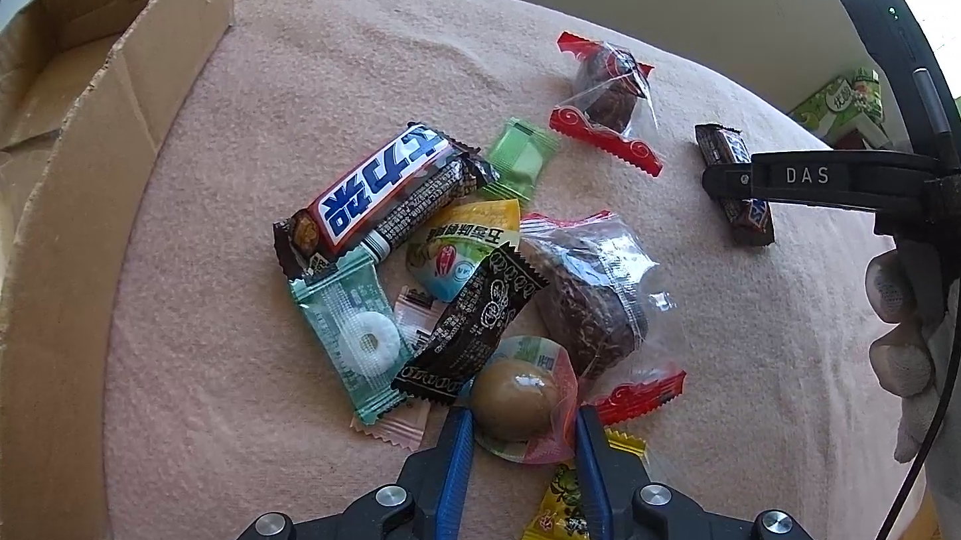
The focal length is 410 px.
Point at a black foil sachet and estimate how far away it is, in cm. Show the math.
Position in the image: (475, 324)
Edge pixels: (418, 397), (525, 258)
Apparent size = sqrt((525 - 418)^2 + (397 - 258)^2) = 175 px
True size: about 5.1 cm
Distance from the camera = focal length * true size / apparent size = 410 * 5.1 / 175 = 11.9 cm
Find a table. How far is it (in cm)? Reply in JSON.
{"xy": [233, 337], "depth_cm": 10.5}
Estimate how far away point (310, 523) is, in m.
0.07
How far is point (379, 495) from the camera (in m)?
0.07
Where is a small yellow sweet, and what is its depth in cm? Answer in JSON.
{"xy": [565, 520], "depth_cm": 11.2}
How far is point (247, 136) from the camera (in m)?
0.12
